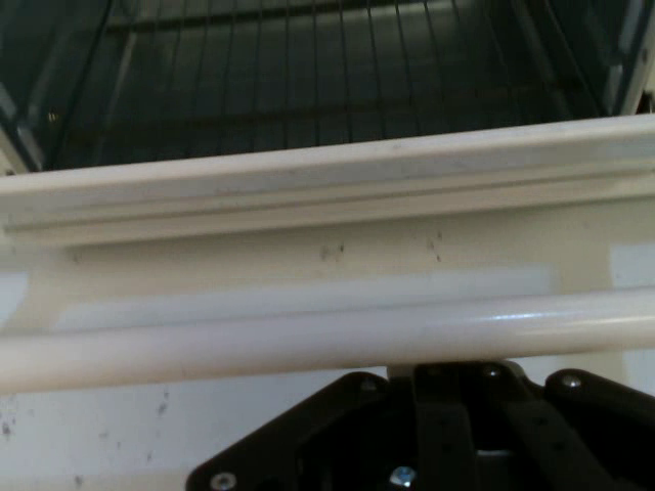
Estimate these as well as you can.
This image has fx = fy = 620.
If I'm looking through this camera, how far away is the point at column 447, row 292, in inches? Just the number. 15.8
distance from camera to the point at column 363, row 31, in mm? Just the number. 585
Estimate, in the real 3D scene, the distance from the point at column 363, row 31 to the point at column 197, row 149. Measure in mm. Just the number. 203
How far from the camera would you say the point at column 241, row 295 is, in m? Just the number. 0.419
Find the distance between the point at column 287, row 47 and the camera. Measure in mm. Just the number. 581
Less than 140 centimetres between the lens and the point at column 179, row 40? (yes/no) Yes
